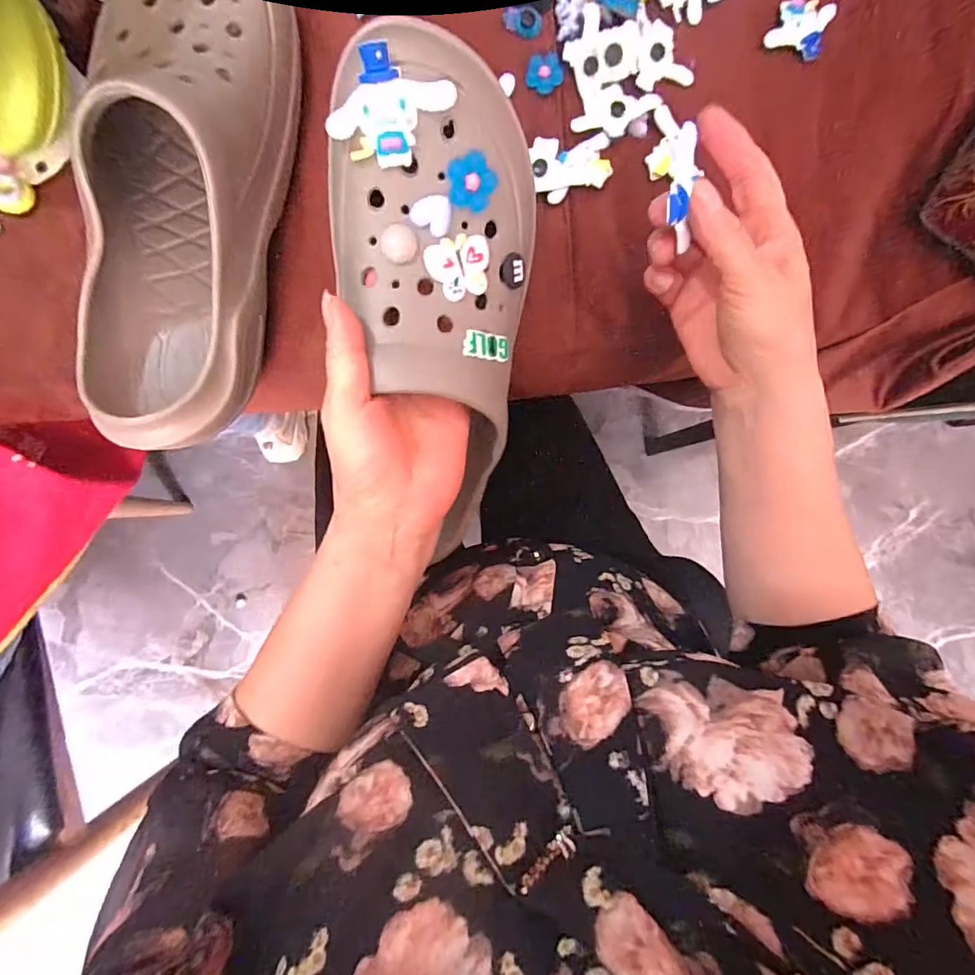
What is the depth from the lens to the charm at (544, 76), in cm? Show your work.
Edges: (544, 53), (544, 95)
Physical span across the line of sight ~ 2.9 cm
Span in pixels = 95 - 53 = 42 px
Focal length ~ 490 px
Depth = focal length * physical span / span in pixels = 490 * 2.9 / 42 = 33.8 cm
